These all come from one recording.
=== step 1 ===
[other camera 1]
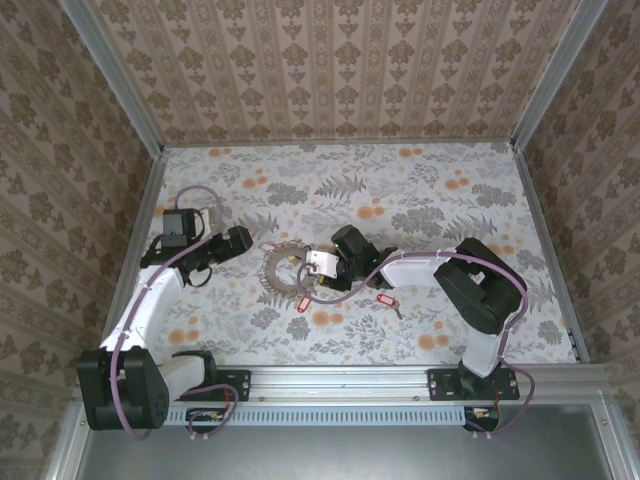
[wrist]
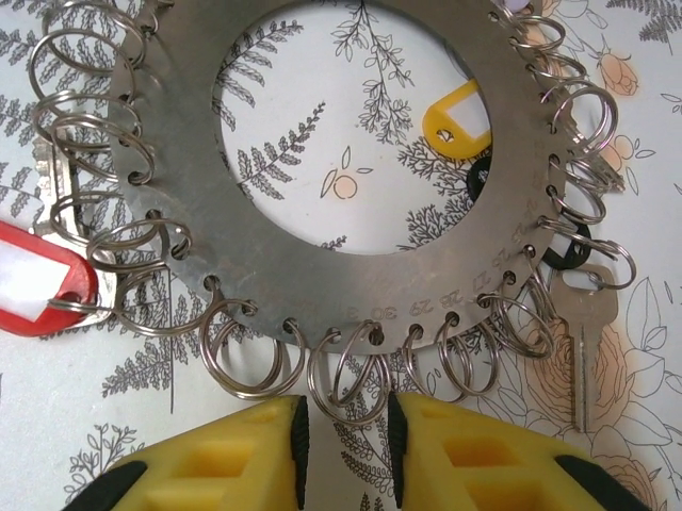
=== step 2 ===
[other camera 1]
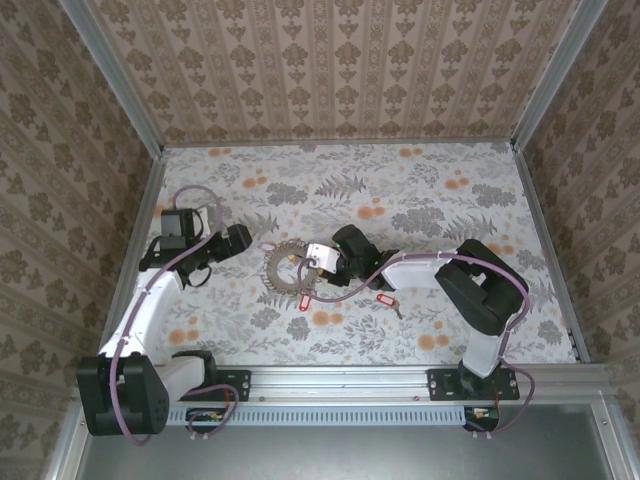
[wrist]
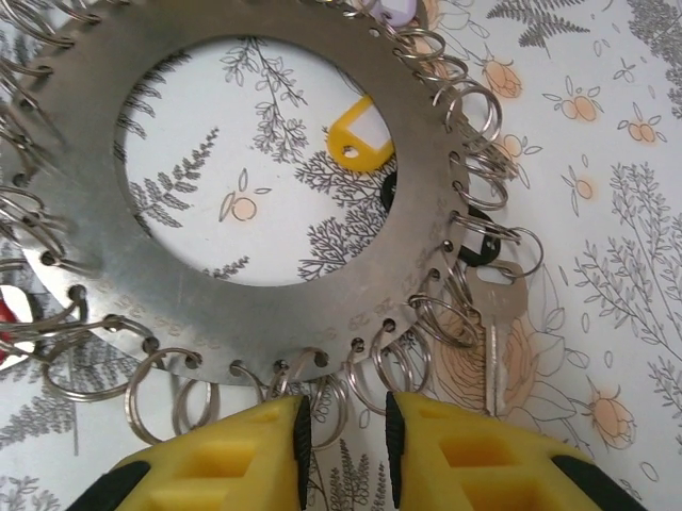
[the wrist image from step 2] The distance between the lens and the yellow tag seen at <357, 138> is 14.3 cm.
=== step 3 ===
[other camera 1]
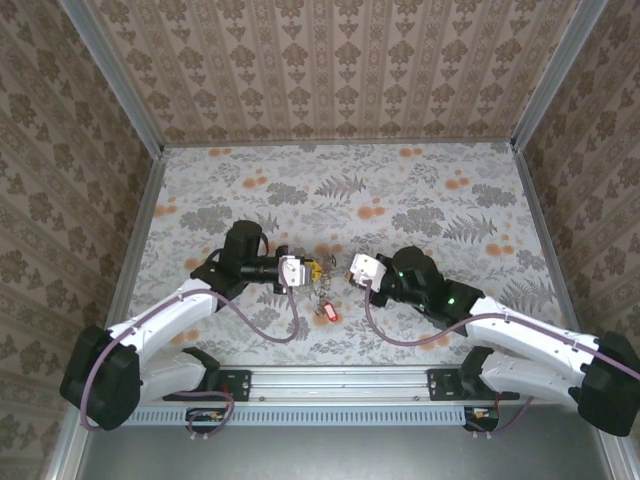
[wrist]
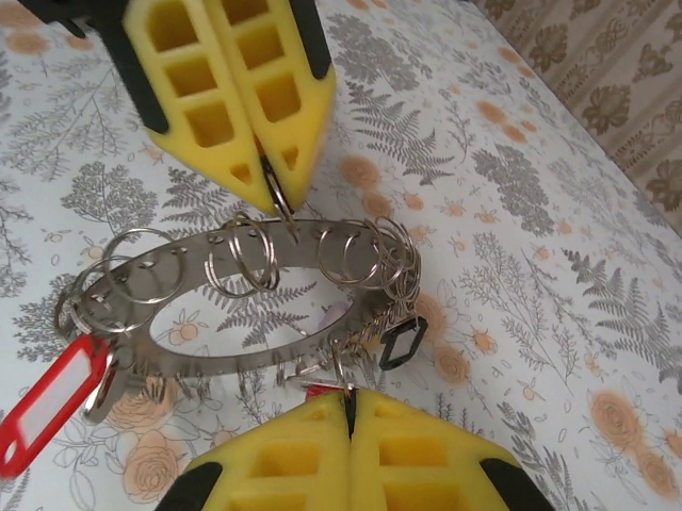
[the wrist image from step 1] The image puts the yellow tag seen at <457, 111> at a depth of 13.9 cm.
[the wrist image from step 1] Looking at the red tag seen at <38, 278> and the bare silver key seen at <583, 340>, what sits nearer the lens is the red tag.
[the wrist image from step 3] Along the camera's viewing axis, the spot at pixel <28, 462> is 12.4 cm out.
